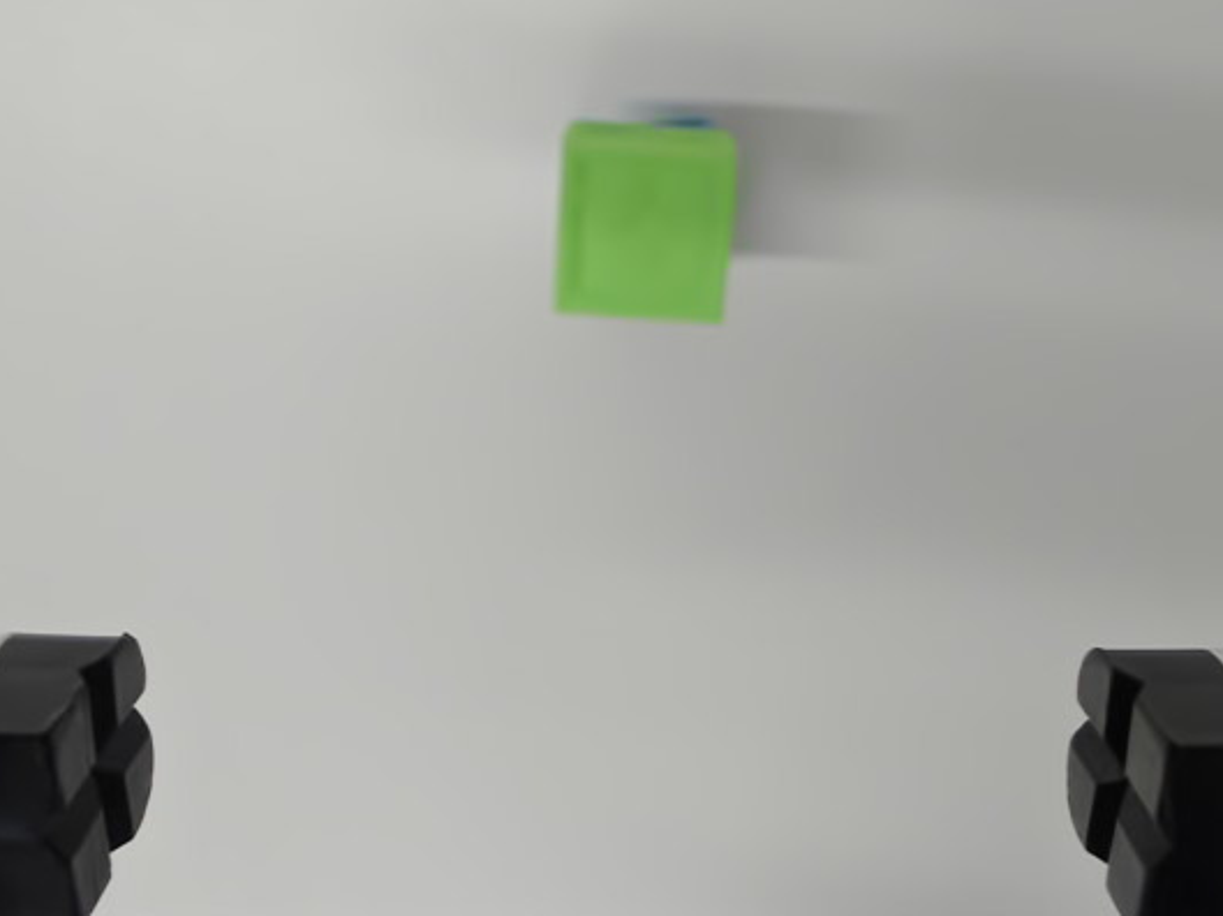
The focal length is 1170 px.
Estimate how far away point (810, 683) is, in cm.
52.3
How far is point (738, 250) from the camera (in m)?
0.47
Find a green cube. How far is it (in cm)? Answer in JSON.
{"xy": [646, 188], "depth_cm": 35.7}
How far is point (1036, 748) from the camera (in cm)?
53.1
